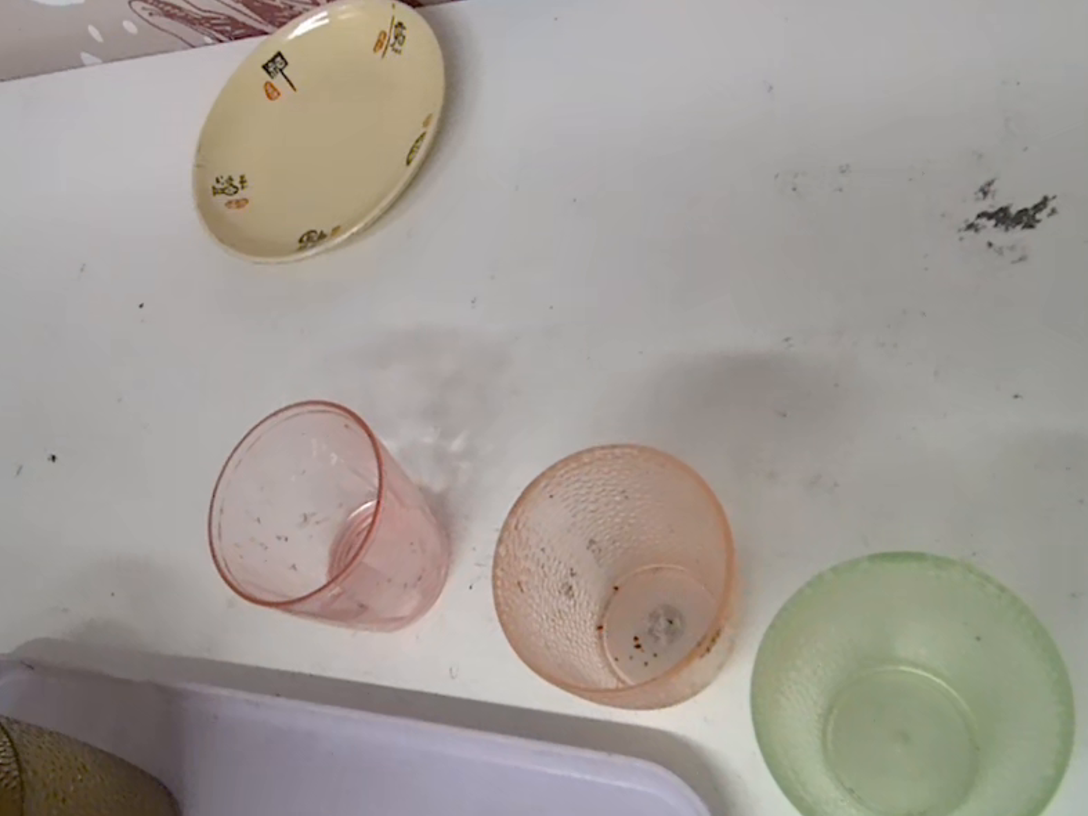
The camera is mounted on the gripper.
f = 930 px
Question: Suppose a fan blew on the cream plate at x=313, y=144 from the side that faces the centre of the picture. Which way would it get pushed, right or left? Return JSON.
Answer: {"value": "left"}

Question: Is the cream plate at x=313, y=144 lost if only the right half of the frame is kept? Return JSON.
Answer: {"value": "yes"}

